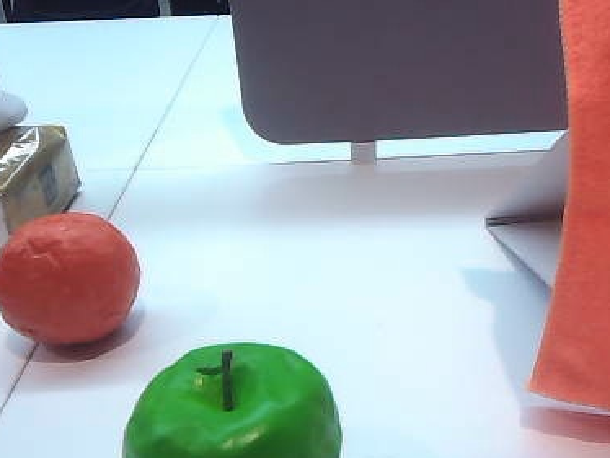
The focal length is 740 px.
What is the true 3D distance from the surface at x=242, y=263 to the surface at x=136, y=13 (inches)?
115.6 inches
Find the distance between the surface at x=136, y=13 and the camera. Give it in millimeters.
3215 millimeters
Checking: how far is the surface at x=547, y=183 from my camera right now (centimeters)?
44.8 centimeters
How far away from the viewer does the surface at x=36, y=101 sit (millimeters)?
885 millimeters
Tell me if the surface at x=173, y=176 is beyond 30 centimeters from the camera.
yes
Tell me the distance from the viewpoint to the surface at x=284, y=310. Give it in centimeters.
44.6 centimeters
